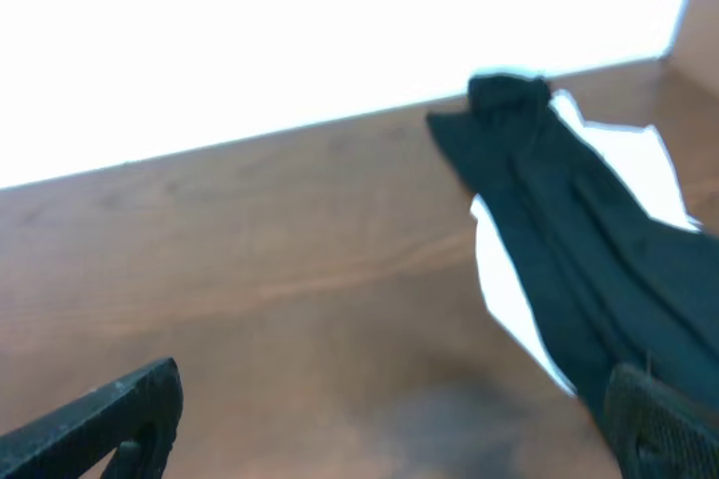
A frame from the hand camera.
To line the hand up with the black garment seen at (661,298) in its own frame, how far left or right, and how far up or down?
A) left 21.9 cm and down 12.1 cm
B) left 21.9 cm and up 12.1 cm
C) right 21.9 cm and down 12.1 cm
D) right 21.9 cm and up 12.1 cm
C
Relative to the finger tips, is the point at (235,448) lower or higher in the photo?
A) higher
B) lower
B
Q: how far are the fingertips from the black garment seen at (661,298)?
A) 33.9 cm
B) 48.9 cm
A
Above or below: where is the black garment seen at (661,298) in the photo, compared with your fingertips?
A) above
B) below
A
